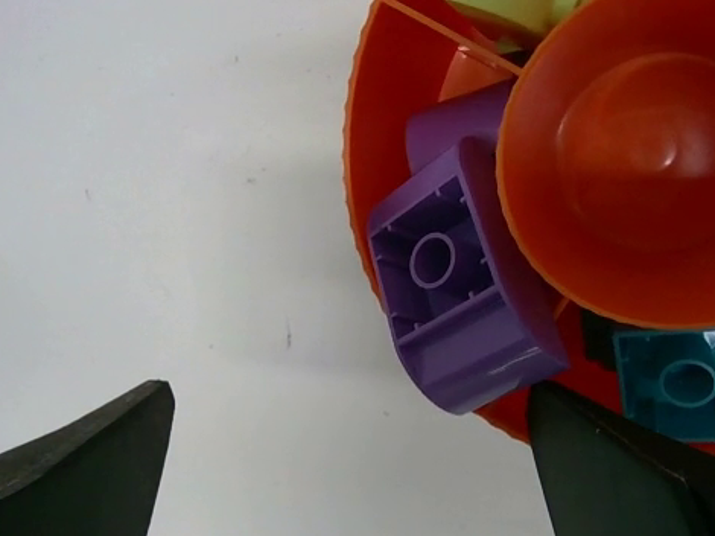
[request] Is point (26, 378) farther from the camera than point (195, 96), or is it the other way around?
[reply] point (26, 378)
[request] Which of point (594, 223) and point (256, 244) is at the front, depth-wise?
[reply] point (594, 223)
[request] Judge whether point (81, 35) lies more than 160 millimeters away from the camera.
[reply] yep
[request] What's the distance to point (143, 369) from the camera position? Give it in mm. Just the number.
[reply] 321
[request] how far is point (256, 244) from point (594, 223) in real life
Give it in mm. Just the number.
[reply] 165
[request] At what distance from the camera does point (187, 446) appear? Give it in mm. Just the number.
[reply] 318
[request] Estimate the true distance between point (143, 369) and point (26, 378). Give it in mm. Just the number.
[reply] 96
